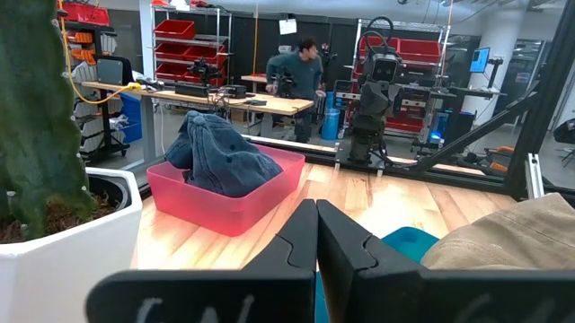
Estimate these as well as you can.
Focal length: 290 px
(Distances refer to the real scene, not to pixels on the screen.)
| the point at 117,134 to the point at 416,149 dist | 13 feet. |
| the point at 97,149 range from camera | 10 feet. |
| depth margin the point at 416,149 over the point at 117,134 | 4 feet. |
| the point at 135,139 camera depth | 11 feet. |
| the point at 97,149–the point at 183,141 distance | 10 feet. |
